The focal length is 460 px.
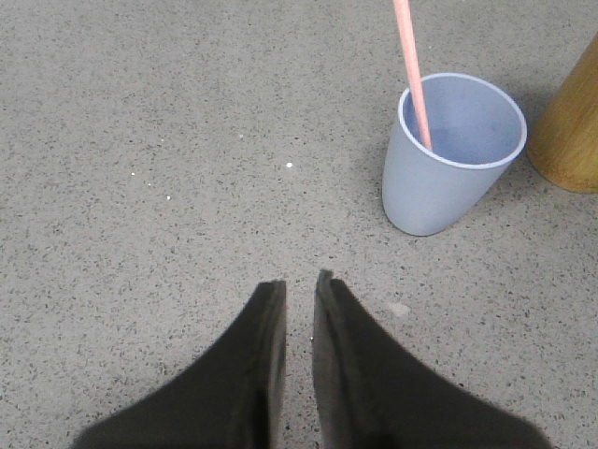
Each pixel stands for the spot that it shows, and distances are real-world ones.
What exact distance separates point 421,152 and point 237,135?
0.187 meters

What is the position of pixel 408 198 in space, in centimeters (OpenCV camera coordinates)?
(7.3, -0.3, 30.9)

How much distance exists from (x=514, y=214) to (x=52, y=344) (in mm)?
349

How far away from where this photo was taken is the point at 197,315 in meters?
0.312

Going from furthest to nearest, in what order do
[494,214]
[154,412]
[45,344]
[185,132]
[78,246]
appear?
[185,132], [494,214], [78,246], [45,344], [154,412]

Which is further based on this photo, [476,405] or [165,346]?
[165,346]

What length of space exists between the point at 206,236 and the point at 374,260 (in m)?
0.127

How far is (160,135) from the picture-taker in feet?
1.302

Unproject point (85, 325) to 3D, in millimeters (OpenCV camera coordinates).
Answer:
(-141, 81, 305)

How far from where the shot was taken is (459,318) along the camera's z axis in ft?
1.053

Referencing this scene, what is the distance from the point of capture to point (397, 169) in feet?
0.981

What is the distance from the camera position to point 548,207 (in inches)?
14.81

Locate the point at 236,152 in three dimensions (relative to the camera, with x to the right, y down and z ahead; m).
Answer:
(-0.054, -0.043, 0.390)

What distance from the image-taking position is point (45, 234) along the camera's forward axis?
0.340m

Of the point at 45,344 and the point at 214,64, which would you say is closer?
the point at 45,344

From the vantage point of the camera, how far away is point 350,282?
33.1 cm

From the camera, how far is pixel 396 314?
0.320 meters

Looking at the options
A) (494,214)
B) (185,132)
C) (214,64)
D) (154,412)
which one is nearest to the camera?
(154,412)

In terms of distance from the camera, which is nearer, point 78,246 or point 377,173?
point 78,246

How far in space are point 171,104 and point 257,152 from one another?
96 millimetres

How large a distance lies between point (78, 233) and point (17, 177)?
0.077 meters

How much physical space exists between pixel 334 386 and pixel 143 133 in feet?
1.158

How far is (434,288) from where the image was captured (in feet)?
1.089
